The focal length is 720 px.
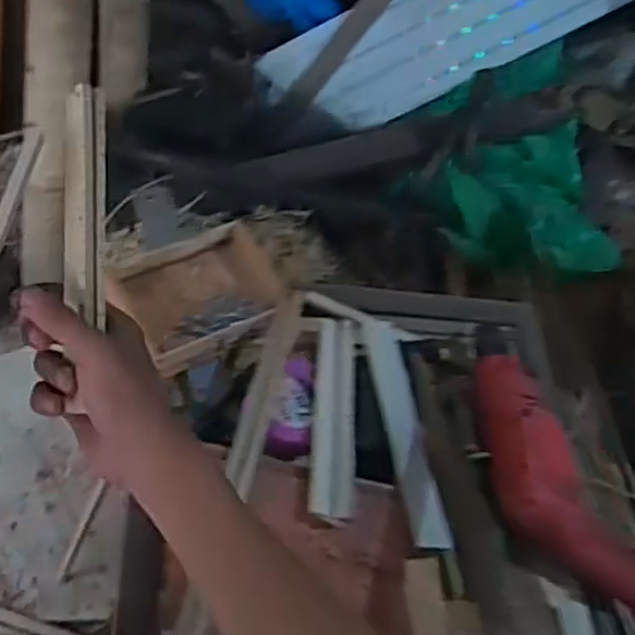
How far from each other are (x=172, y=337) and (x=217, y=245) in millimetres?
117

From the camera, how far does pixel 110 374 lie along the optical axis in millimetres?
389

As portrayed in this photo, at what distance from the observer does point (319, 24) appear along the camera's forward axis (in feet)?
4.14

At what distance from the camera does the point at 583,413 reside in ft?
3.67

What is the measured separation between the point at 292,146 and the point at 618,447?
0.65 metres

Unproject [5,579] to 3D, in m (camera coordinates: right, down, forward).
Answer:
(-0.376, 0.308, 0.870)

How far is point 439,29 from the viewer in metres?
1.22

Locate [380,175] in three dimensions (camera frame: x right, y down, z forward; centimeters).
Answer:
(10.0, -24.3, 121.8)

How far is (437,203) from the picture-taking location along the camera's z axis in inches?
47.09

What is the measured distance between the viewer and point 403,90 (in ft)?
4.05

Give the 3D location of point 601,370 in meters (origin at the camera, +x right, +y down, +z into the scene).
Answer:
(0.386, 0.059, 1.150)

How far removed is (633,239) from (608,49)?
32.9 cm

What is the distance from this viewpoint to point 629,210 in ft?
4.49

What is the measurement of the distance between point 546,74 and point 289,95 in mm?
416

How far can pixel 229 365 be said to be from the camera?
71.6 centimetres

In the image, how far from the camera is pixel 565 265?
1.24 metres
